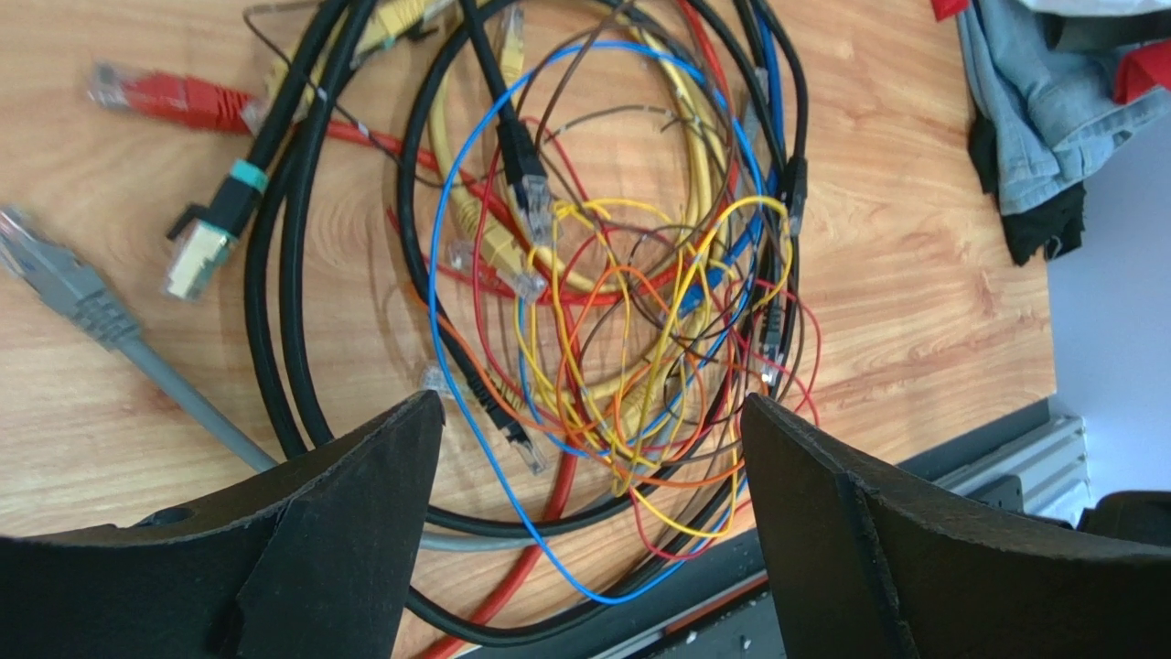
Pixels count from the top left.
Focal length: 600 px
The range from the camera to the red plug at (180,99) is 17 cm.
